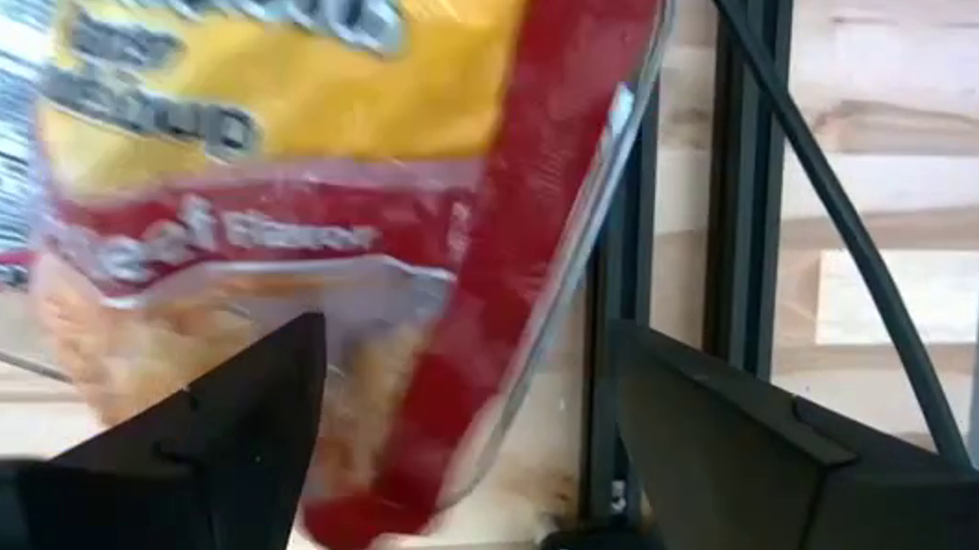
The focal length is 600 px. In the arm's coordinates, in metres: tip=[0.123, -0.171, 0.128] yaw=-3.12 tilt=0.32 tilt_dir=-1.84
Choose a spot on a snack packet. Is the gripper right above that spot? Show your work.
Snack packet: at (332, 80)
Going straight down, the gripper lands at: (455, 325)
Offset right in the image: about -0.025 m
Offset up in the image: about 0.052 m
Image right, in the arm's axes = (cos(yaw), sin(yaw)) = (cos(-3.12), sin(-3.12)) = (-1.000, -0.022)
Image up, in the arm's axes = (-sin(yaw), cos(yaw)) = (0.022, -1.000)
Move = offset right * image right + offset up * image up = -0.025 * (-1.000, -0.022) + 0.052 * (0.022, -1.000) = (0.026, -0.051) m
New position = tip + move = (0.123, -0.171) + (0.026, -0.051) = (0.149, -0.222) m
Distance to move = sqrt(0.026^2 + (-0.051)^2) = 0.057 m
Lined up (within 0.02 m)? 0.057 >= 0.02, so no
